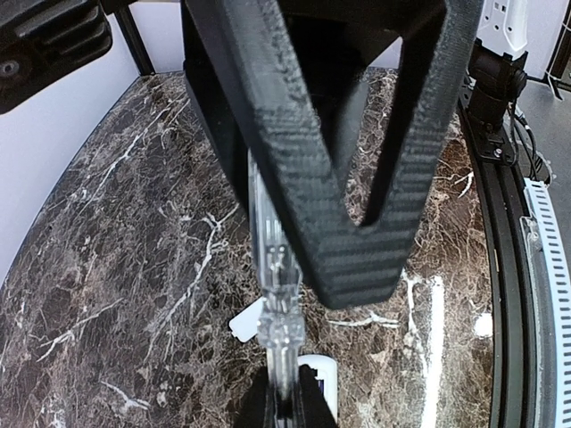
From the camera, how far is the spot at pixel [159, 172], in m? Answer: Around 0.446 m.
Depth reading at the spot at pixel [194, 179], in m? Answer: Around 0.426 m.
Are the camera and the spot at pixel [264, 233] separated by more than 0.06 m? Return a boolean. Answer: True
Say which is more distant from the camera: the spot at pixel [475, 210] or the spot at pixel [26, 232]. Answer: The spot at pixel [26, 232].
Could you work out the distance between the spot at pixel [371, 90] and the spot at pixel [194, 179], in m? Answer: Around 0.338 m.
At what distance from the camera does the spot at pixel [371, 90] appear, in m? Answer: Around 0.493 m.
